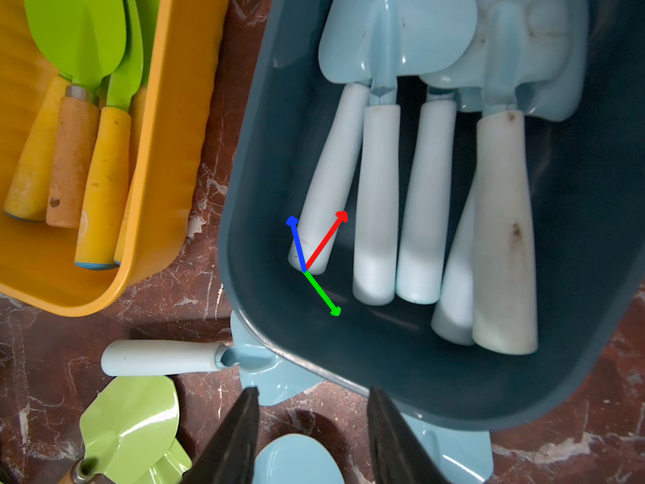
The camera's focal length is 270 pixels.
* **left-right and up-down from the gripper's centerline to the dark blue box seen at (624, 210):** 12.3 centimeters right; 5.1 centimeters up.
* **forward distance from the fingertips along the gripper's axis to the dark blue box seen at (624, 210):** 4.0 centimeters.
